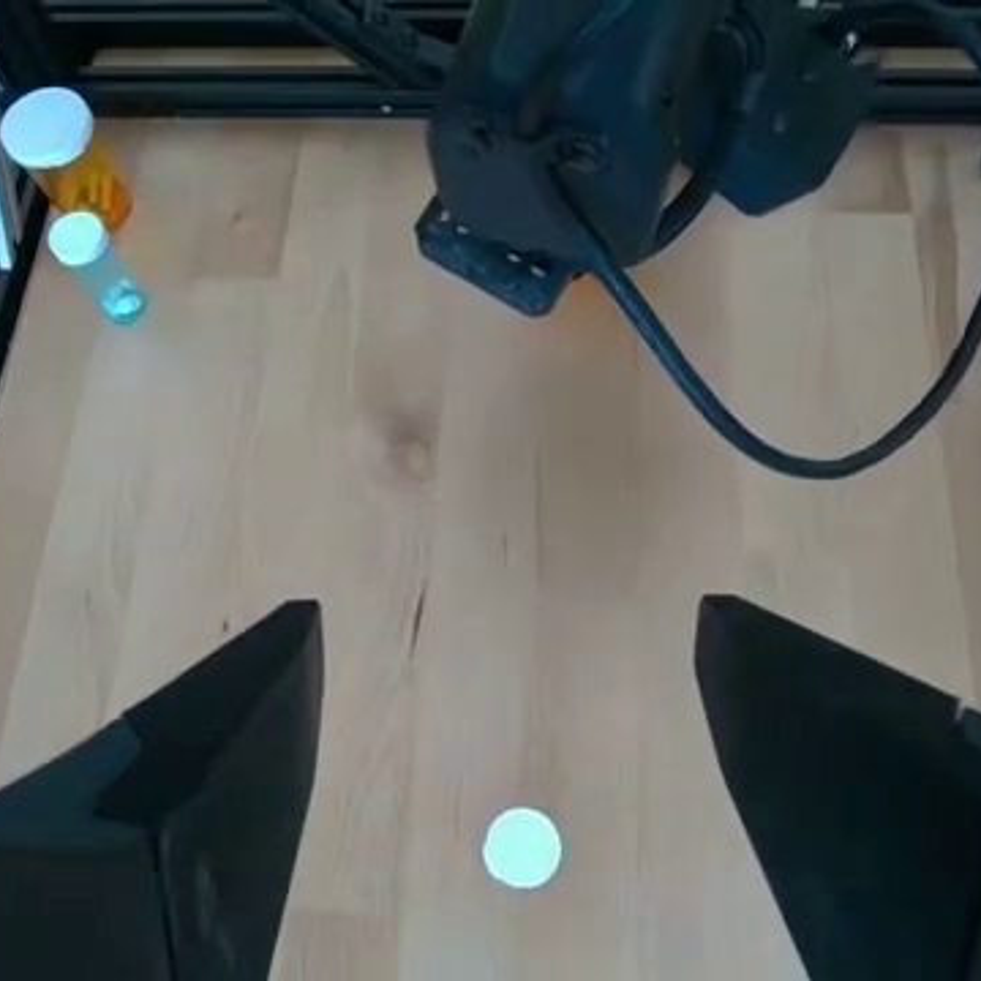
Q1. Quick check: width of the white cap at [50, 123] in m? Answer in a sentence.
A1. My estimate is 0.046 m.

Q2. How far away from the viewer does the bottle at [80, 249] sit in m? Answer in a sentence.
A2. It's about 0.416 m away.

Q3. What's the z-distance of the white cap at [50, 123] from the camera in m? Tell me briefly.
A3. Roughly 0.435 m.

